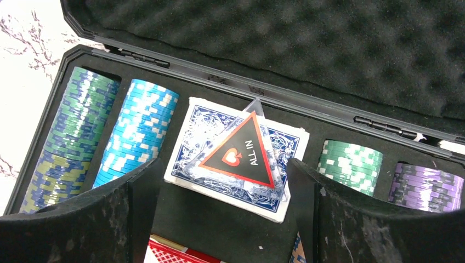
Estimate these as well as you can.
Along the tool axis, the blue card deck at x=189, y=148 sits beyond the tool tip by 21 mm.
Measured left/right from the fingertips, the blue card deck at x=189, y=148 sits 27 mm to the left.
